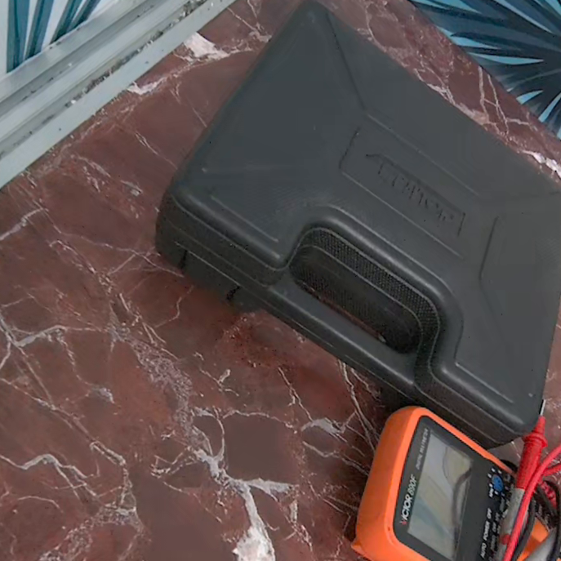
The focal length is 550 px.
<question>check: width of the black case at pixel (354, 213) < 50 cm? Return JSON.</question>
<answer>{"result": true}</answer>
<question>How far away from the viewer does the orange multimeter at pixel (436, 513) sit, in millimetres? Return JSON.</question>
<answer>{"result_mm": 280}</answer>
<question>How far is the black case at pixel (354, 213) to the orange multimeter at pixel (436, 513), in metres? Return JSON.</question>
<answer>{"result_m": 0.154}</answer>
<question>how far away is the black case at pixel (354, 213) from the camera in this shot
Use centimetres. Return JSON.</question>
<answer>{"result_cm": 29.9}</answer>
